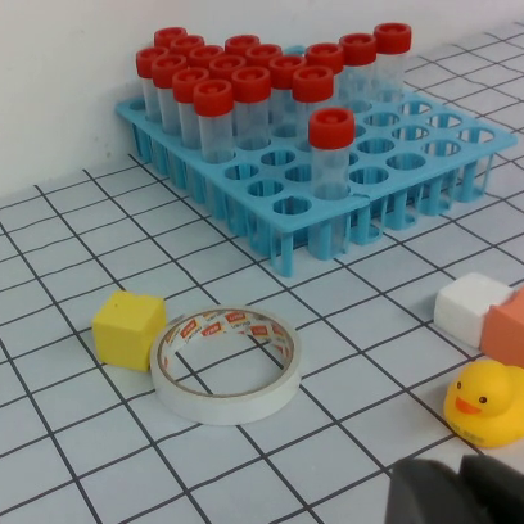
- Verify: width of the tape roll near (220, 410) > 0.06m? Write 1 for yes and 0 for no.
- 1
- For a two-finger grasp, how wide is the yellow cube near (129, 321)? Roughly is fine.
- ~0.04m
- Looking at this photo, is the yellow cube near (129, 321) or the duck near (491, 401) farther from where the picture was taken?
- the yellow cube
